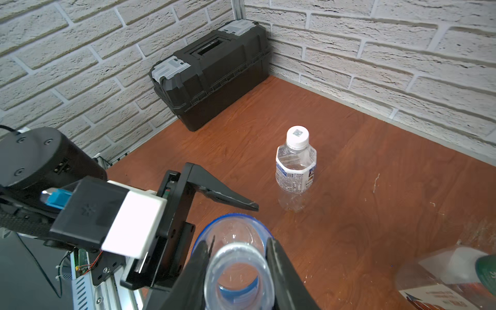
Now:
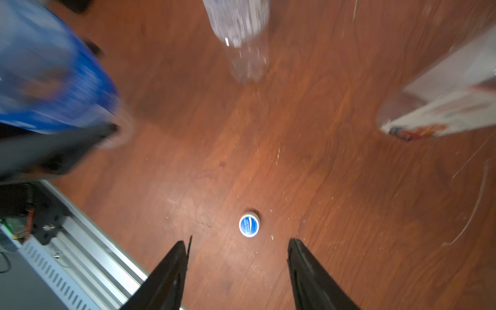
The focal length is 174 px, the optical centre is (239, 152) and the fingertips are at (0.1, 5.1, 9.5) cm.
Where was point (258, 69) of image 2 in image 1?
[298, 204]
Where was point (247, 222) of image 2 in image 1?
out of view
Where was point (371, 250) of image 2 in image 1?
out of view
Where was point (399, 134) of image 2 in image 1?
[416, 304]
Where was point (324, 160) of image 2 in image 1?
[346, 303]
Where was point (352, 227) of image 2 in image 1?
out of view
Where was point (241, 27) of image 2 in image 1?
[294, 187]
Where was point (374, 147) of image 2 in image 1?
[395, 308]
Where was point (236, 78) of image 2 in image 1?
[281, 204]
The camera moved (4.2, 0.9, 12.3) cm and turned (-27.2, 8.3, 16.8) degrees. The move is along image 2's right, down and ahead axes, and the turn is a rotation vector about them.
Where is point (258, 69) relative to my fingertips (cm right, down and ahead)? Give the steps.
Same point in image 1: (298, 204)
Lens distortion: small, but non-square pixels can throw off triangulation
Depth by eye ~ 25.8 cm
Right of the camera ~ 2.9 cm
Down from the camera ~ -11.4 cm
From the fingertips = (right, down, depth) - fingertips = (2.9, -11.4, 25.8) - (0.1, 5.1, 9.5) = (2.8, -16.5, 16.3) cm
Between the fingers? no
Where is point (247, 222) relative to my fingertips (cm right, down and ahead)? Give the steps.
Same point in image 1: out of view, so can't triangulate
Depth by eye ~ 25.6 cm
Right of the camera ~ 1.3 cm
Down from the camera ~ 9.7 cm
From the fingertips = (right, down, depth) - fingertips = (1.3, 9.7, 25.6) - (0.1, 5.1, 9.5) = (1.2, 4.6, 16.1) cm
Between the fingers? no
